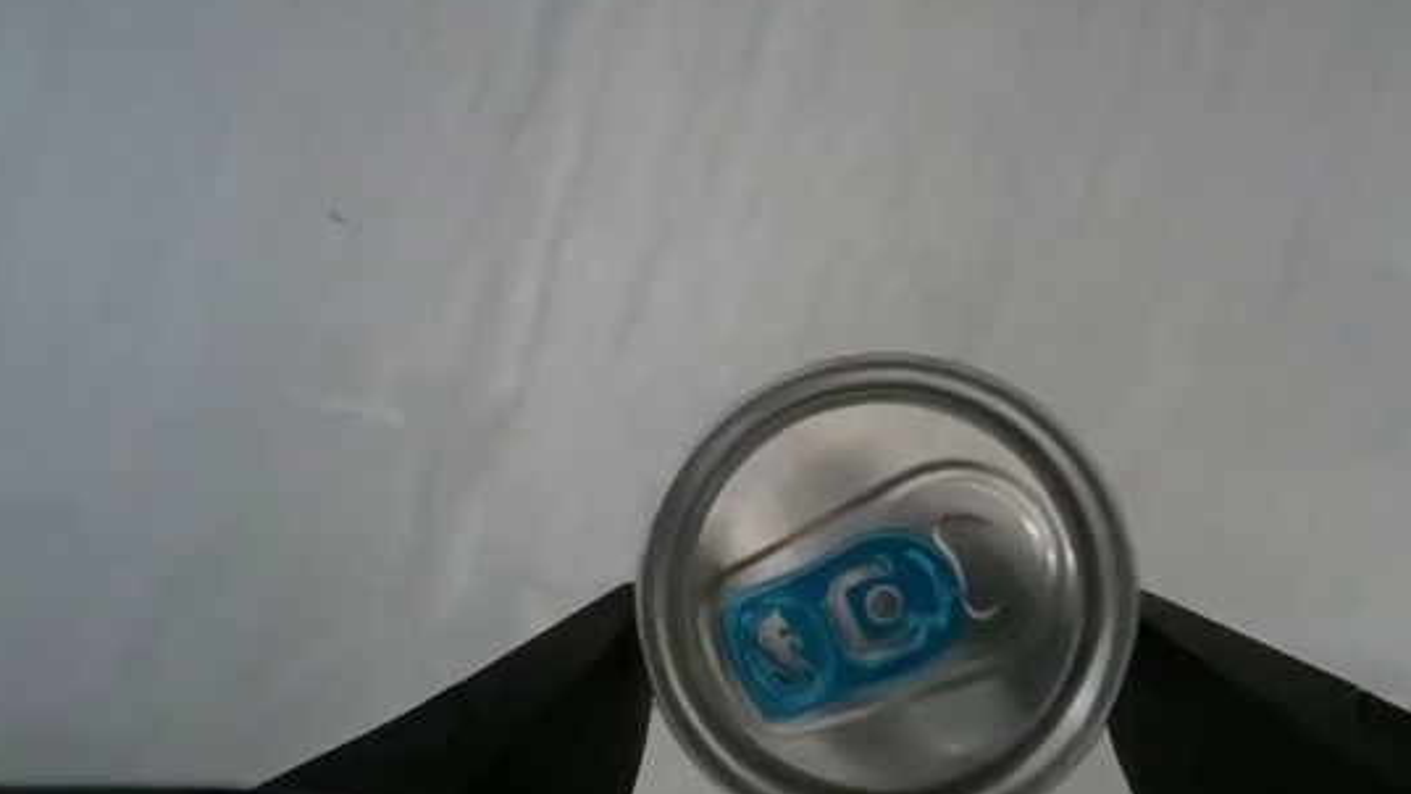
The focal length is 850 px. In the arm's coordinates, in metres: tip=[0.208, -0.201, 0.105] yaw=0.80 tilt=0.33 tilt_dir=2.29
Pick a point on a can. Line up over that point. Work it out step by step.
Can: at (881, 592)
Going straight down, the gripper lands at: (868, 616)
Gap right in the image ≈ -0.001 m
Gap up in the image ≈ 0.007 m
Image right, in the arm's axes = (cos(yaw), sin(yaw)) = (cos(0.80), sin(0.80)) = (0.697, 0.717)
Image up, in the arm's axes = (-sin(yaw), cos(yaw)) = (-0.717, 0.697)
Move = gap right · image right + gap up · image up = -0.001 · (0.697, 0.717) + 0.007 · (-0.717, 0.697) = (-0.006, 0.004) m
Goal = tip + move = (0.208, -0.201) + (-0.006, 0.004) = (0.202, -0.197) m
Distance to move = √((-0.006)² + 0.004²) = 0.007 m
Lined up before the move (within 0.02 m)? 0.007 < 0.02, so yes
